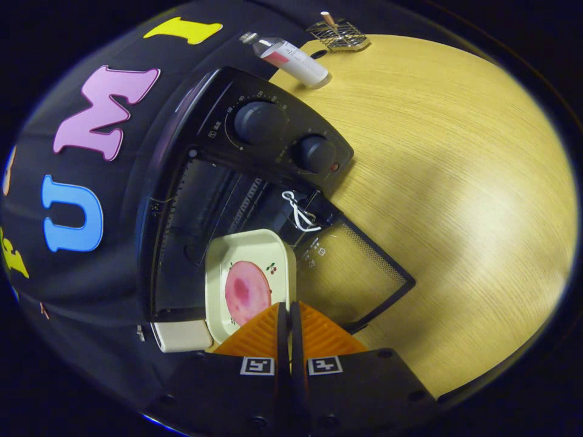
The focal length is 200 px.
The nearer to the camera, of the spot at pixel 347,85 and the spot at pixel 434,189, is the spot at pixel 434,189.
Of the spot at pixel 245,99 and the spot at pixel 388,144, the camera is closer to the spot at pixel 245,99.
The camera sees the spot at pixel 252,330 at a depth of 9.9 centimeters.
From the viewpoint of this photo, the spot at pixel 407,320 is 15.8 centimeters away.
